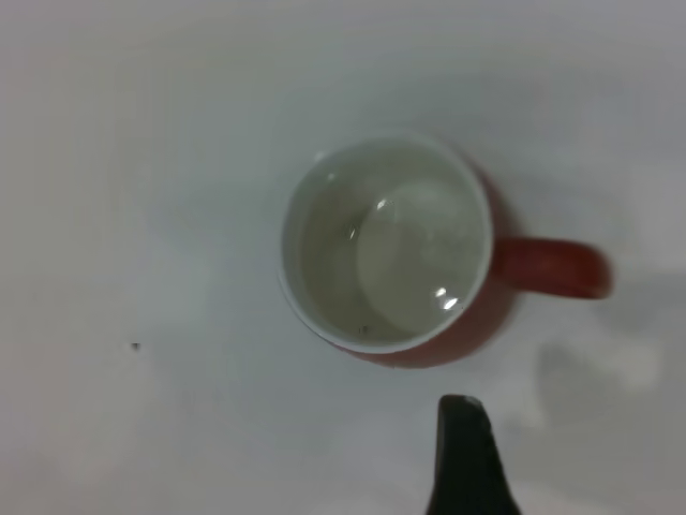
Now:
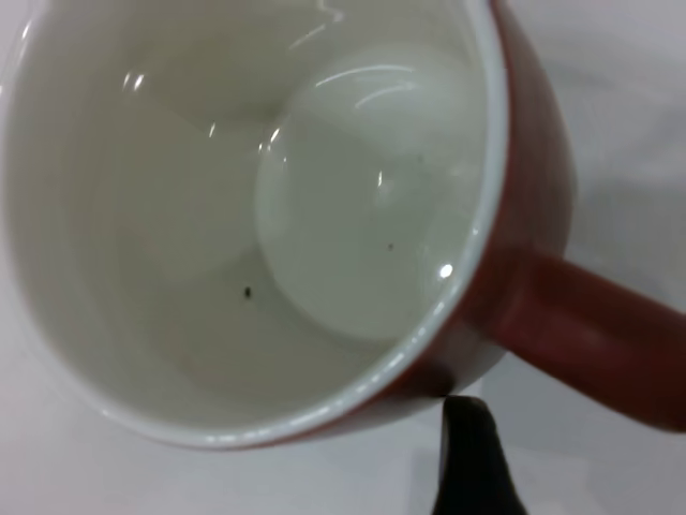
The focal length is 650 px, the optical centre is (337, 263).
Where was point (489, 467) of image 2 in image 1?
on the gripper
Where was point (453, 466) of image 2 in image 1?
on the gripper
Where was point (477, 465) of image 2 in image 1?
on the gripper
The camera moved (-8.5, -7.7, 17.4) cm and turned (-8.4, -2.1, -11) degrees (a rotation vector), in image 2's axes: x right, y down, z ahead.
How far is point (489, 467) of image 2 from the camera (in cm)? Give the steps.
Match in image 1: it moves with the camera, so can't triangulate
Estimated depth: about 9.6 cm
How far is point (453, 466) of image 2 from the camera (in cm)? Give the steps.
Match in image 1: it moves with the camera, so can't triangulate
Estimated depth: about 9.6 cm
